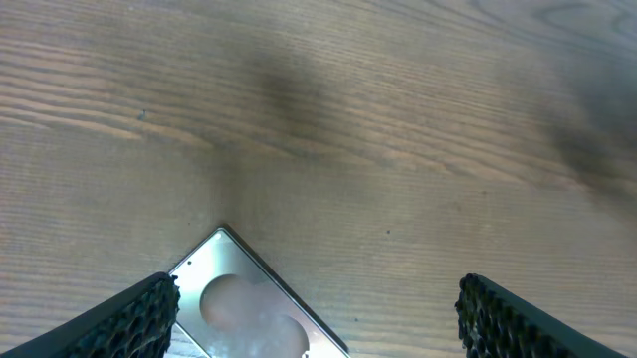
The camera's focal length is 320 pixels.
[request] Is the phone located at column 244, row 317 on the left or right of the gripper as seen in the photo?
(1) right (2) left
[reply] 2
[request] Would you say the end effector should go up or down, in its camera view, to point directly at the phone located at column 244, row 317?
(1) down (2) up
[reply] 1
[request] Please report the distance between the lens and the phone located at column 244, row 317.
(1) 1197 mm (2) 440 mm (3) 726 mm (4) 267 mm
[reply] 4
